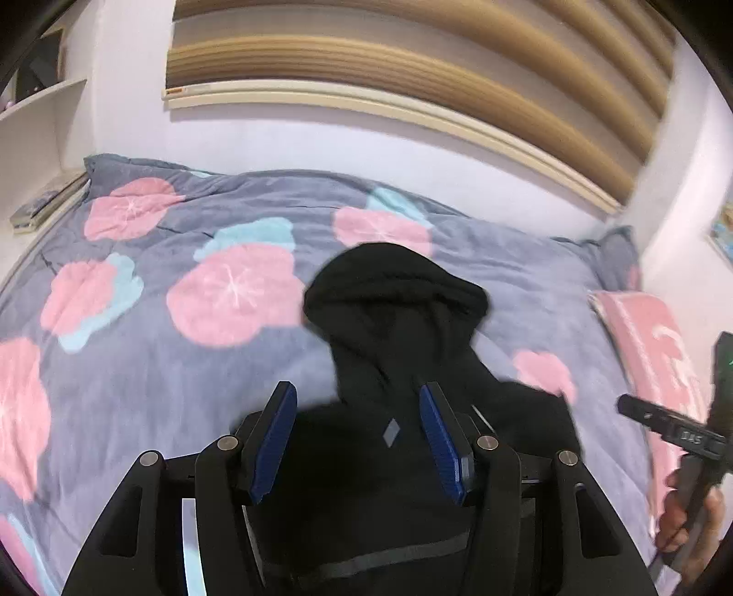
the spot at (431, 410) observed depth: 9.6 cm
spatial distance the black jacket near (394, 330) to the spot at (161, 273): 40.3 cm
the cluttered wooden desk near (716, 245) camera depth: no cluttered wooden desk visible
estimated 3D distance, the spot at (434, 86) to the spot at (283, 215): 44.3 cm
